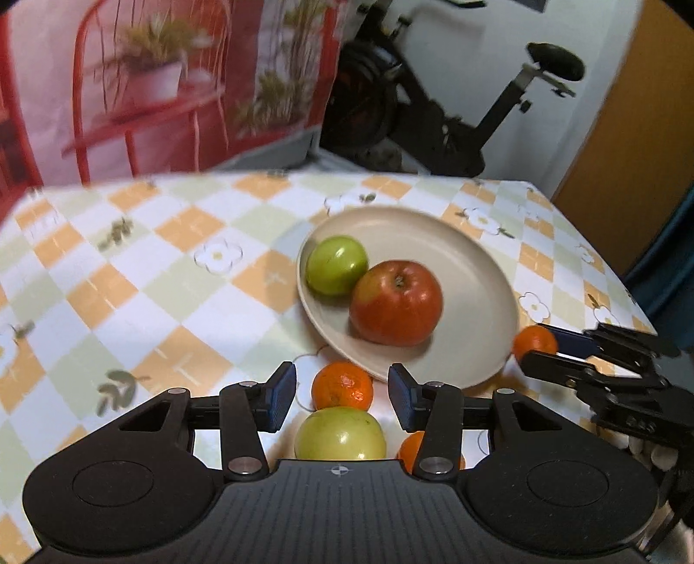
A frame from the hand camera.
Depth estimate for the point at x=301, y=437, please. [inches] Maybe 5.9 in.
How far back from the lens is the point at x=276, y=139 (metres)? Close to 1.020 m.
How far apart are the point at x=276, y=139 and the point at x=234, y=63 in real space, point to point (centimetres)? 36.5 cm or so.
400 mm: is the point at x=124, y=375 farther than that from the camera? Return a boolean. false
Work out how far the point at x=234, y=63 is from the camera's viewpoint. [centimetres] It's about 66.7 cm away.
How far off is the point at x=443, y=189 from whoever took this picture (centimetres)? It's 42.9 cm away.
